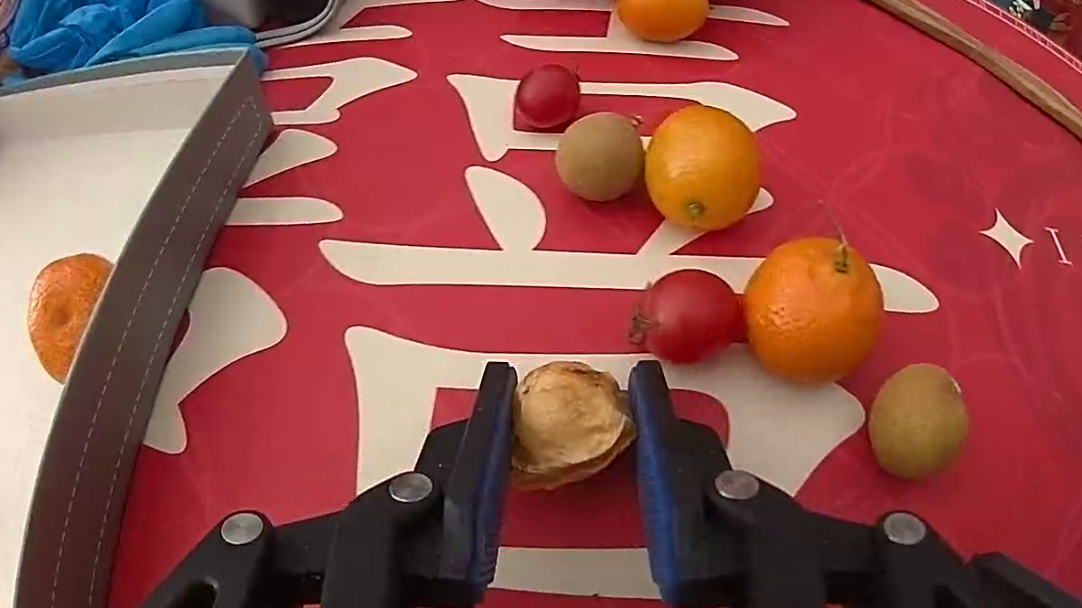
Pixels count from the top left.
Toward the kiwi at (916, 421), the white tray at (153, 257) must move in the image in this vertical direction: down.
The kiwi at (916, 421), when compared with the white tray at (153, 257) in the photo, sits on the right.
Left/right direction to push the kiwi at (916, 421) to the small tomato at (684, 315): left.
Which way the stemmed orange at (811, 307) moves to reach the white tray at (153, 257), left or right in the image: left.
